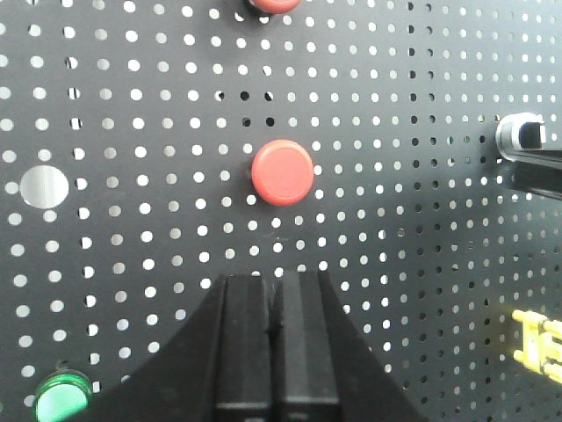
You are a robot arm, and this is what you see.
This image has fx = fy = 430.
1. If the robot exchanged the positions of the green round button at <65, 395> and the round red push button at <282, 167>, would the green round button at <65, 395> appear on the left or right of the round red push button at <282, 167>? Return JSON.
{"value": "right"}
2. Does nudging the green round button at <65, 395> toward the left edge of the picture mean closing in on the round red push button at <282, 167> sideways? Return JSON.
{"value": "no"}
